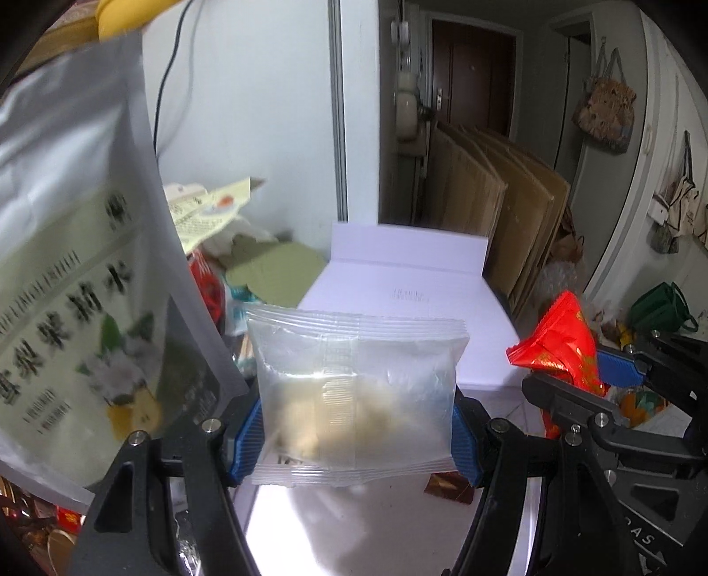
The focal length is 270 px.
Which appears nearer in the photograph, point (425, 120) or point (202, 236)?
point (202, 236)

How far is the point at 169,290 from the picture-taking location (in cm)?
11.7

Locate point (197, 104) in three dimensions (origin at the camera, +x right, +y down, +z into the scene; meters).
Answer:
(-0.221, -0.277, 0.264)

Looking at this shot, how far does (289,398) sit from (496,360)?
0.603 ft

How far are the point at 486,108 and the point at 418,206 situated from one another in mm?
2386

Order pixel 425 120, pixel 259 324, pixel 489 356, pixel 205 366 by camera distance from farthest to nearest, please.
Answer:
pixel 425 120, pixel 489 356, pixel 205 366, pixel 259 324

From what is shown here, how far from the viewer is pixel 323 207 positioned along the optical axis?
357mm

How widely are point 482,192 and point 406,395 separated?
35.9 cm

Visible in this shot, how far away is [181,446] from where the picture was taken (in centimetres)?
6.3

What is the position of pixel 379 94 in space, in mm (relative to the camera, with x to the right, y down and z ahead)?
(30, -230, 240)

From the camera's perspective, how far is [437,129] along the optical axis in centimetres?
65.6

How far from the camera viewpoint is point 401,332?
0.10 metres

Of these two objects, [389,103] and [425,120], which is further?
[425,120]

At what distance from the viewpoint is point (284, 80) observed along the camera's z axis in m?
0.24

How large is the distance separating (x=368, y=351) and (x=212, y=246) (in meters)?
0.28

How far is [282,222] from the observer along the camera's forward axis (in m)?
0.39

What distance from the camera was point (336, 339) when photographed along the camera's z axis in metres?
0.09

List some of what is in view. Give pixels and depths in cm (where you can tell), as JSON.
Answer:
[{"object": "white table", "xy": [354, 523], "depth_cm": 15.3}, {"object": "white box", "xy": [407, 310]}, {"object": "clear plastic snack packet", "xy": [359, 390]}, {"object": "red packet", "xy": [562, 341], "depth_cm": 9.5}, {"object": "small dark wrapper", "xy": [448, 487], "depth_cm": 16.6}]
